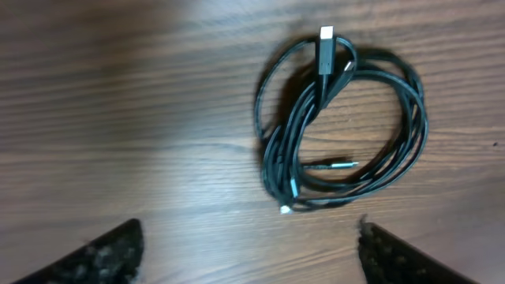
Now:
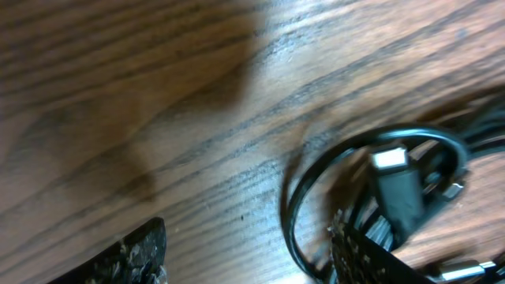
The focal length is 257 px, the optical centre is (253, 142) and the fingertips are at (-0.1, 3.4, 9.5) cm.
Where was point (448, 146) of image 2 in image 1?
[349, 50]
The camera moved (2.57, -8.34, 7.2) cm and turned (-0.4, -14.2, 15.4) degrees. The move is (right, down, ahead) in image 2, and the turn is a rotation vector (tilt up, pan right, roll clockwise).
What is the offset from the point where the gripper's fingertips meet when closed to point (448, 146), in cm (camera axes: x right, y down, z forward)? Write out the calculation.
Same point in image 1: (349, 50)
Lens distortion: small
Without the rotation = (349, 50) rotated by (0.4, 14.2, -15.4) degrees = (397, 2)
Shift in y = 2 - 146 = -144 px
Pixels from centre = 2 - 142 = -140 px
Depth = (focal length * move down - pixels from centre * move ahead) / shift = (257 * (-8.34) - (-140) * 7.2) / (-144) = (-2143.38 - (-1008)) / (-144) = -1135.38 / (-144) = 7.9 cm
Right of the camera = (x - centre x) * depth / focal length = (448 - 253) * 7.9 / 257 = 6.0 cm
Down from the camera = (y - centre y) * depth / focal length = (146 - 142) * 7.9 / 257 = 0.1 cm
Offset = (right, down, depth) - fingertips = (6.0, 0.1, 7.9) - (-0.1, 3.4, 9.5) = (6.1, -3.3, -1.6) cm
Between the fingers? no
